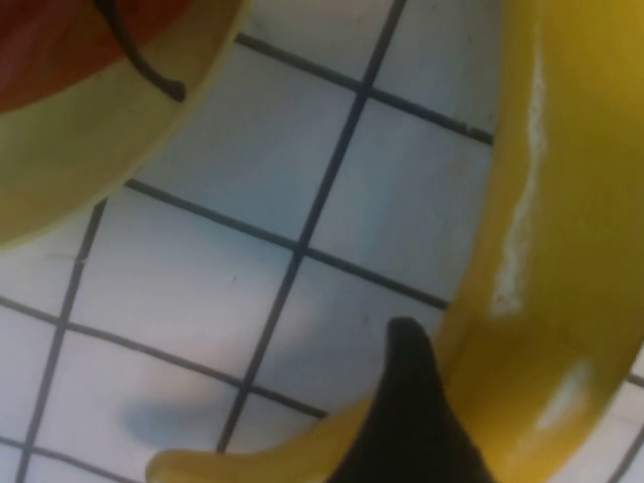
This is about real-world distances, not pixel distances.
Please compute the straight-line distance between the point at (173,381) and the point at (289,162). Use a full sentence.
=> In the real scene, the point at (173,381) and the point at (289,162) are separated by 2.8in, point to point.
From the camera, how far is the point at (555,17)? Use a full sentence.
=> Seen from the camera, the point at (555,17) lies at a depth of 4.5in.
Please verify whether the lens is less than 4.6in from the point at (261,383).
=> no
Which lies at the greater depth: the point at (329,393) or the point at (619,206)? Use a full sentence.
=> Comparing how far the point at (329,393) and the point at (619,206) are from the camera, the farther is the point at (329,393).
